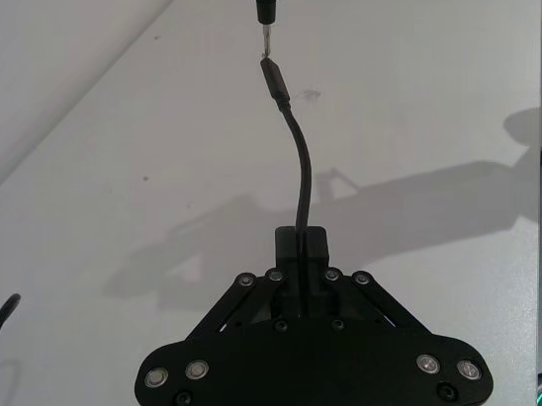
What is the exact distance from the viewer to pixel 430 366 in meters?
0.10

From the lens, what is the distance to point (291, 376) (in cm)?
10.1

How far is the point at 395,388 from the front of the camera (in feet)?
0.32

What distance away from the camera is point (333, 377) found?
10.0 cm

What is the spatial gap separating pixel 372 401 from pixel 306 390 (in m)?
0.02

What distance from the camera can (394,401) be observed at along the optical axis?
94mm

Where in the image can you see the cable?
(304, 170)

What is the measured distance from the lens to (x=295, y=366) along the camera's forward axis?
104mm

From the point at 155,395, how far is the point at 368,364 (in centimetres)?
5.6

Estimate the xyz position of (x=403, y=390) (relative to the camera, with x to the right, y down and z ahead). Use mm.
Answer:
(34, 48, 96)

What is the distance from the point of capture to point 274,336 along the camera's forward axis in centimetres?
11.3

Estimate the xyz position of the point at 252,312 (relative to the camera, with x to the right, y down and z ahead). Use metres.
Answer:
(-0.007, 0.040, 0.140)

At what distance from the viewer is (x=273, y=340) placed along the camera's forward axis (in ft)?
0.37
